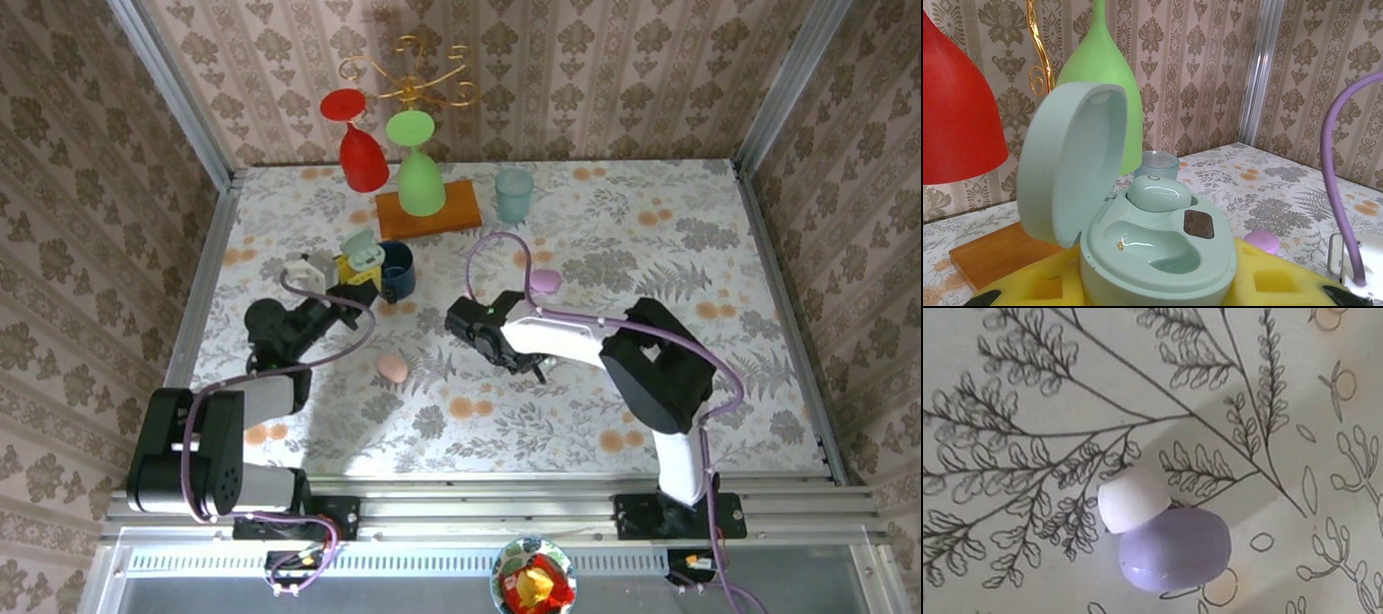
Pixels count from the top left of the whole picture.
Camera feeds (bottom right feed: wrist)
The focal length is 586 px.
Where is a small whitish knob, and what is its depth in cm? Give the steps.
Position in the image: (1132, 498)
Endpoints: (1100, 518), (1160, 481)
Apparent span = √((1160 - 1100)² + (518 - 481)²) = 70 px
True span ≈ 1.2 cm
Depth = focal length · true span / apparent span = 586 · 1.2 / 70 = 10.0 cm
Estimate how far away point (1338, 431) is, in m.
0.137
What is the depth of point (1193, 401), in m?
0.114
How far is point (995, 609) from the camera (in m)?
0.100
